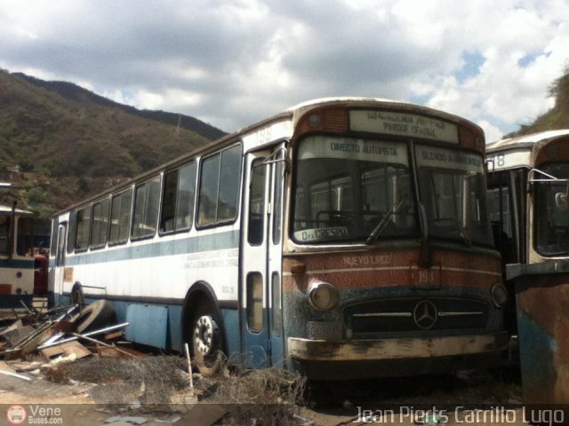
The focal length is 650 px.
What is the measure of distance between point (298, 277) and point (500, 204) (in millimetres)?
3106

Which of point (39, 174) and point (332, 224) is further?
point (39, 174)

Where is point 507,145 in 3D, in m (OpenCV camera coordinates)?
(2.61, -0.80, 7.59)

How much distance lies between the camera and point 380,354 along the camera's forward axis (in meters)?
5.79

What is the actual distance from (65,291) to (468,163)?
11578 mm

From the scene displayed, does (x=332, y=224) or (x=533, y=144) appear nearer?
(x=332, y=224)

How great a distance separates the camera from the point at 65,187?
62.6 meters

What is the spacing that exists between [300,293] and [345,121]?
1.72 meters

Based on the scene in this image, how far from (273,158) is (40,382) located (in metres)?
4.21

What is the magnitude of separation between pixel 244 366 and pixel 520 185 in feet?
12.1

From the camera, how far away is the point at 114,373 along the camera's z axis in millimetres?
7637

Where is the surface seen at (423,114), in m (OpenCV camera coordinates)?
(1.41, -1.00, 6.57)

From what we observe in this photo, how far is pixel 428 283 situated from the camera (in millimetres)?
6062

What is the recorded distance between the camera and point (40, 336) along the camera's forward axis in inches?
408

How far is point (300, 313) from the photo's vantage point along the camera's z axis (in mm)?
5812

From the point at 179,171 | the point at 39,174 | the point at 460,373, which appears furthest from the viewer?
the point at 39,174

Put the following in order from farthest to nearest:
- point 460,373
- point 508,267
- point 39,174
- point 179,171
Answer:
point 39,174 → point 179,171 → point 460,373 → point 508,267

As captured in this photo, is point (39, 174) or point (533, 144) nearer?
point (533, 144)

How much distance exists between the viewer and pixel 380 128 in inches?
249

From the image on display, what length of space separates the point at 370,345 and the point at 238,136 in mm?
2906

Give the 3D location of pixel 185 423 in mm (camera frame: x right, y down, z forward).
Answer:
(-828, 1764, 5402)

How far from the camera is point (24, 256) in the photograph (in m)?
14.5

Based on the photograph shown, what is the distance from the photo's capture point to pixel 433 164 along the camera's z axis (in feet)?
21.3
